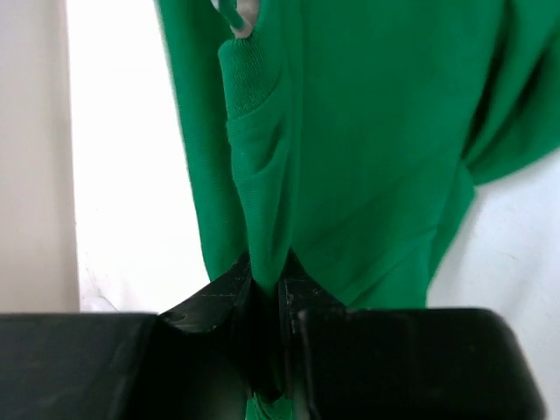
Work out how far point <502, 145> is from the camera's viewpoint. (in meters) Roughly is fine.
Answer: 0.21 m
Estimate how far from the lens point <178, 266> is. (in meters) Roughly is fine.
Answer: 0.42 m
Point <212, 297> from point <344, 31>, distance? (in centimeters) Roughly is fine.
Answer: 16 cm
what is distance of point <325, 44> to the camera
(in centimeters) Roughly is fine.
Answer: 18 cm
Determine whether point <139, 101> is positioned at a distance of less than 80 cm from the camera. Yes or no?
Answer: yes
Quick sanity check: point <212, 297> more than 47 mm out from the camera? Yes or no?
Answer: yes
